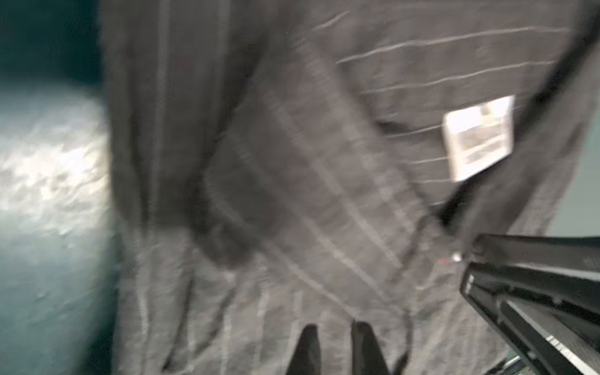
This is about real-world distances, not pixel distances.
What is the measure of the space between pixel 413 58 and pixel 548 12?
0.206 feet

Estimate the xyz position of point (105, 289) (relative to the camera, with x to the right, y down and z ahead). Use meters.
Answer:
(-0.062, 0.030, 0.139)

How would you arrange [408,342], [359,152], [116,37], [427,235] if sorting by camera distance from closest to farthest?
[116,37] → [359,152] → [427,235] → [408,342]

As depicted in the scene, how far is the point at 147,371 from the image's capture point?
0.131m

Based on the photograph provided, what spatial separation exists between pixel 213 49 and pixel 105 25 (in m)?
0.020

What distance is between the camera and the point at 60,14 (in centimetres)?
9.0

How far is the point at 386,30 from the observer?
0.305 ft

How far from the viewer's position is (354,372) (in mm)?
88

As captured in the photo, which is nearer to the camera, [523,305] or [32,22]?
[32,22]

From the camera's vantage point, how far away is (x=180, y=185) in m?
0.097

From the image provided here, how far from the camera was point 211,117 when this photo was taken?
0.091m

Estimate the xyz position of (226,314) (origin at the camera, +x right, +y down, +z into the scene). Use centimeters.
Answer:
(-2.1, 3.4, 12.5)

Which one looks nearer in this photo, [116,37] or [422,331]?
[116,37]

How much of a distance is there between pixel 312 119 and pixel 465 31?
0.055 metres

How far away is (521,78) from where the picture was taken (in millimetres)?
125

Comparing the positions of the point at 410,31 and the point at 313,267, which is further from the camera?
the point at 313,267

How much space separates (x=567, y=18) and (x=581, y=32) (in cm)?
1.3

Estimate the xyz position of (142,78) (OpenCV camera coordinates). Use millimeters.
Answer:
(-32, -22, 82)

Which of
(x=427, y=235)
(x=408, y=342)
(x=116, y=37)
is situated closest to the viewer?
(x=116, y=37)

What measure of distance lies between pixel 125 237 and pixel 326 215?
0.167 ft

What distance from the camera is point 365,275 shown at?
0.134 meters

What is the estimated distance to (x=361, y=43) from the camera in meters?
0.092
